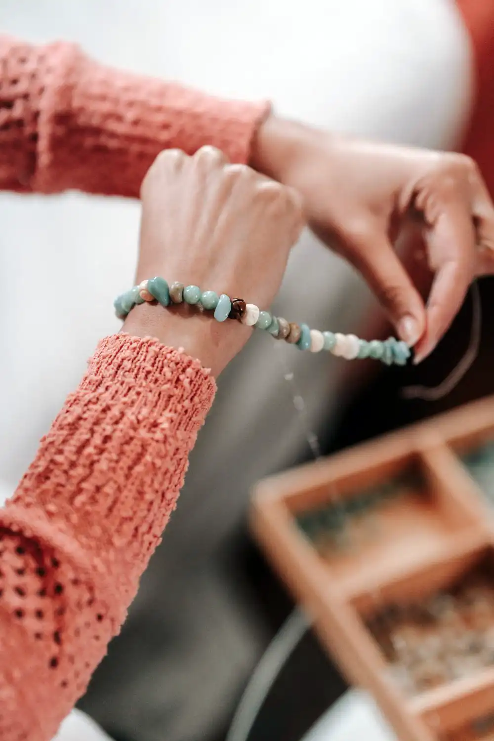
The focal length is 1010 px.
Which is farther out, the spot at (241, 632) or the beaded bracelet @ (264, 321)?
[1] the spot at (241, 632)
[2] the beaded bracelet @ (264, 321)
-> [1] the spot at (241, 632)
Which is farther out, the spot at (116, 98) or the spot at (332, 22)?
[1] the spot at (332, 22)
[2] the spot at (116, 98)
-> [1] the spot at (332, 22)
Can you tell if the spot at (360, 568) is more than 39in away from the camera?
[1] No
[2] Yes
-> [1] No
